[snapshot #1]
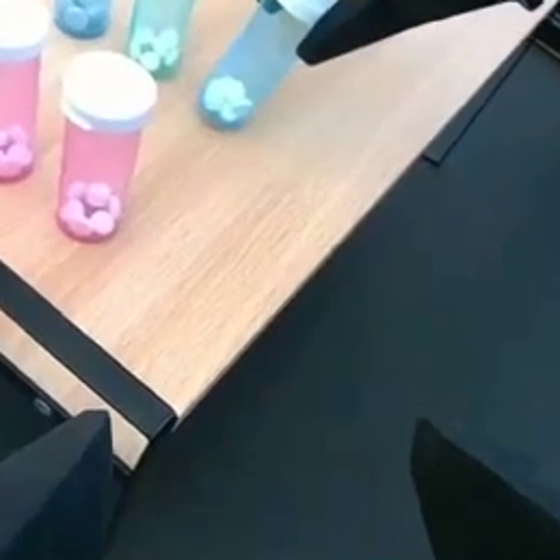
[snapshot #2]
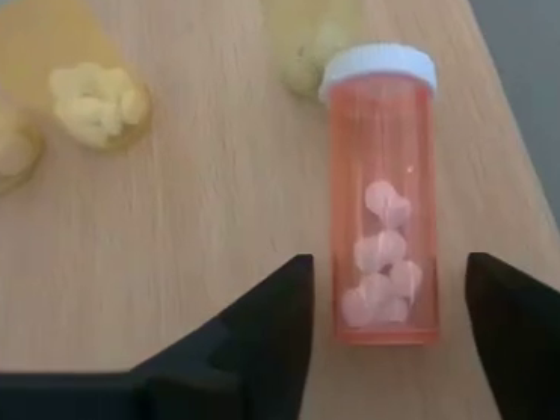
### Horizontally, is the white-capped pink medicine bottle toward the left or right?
Right

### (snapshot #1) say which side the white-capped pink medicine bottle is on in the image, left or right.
Left

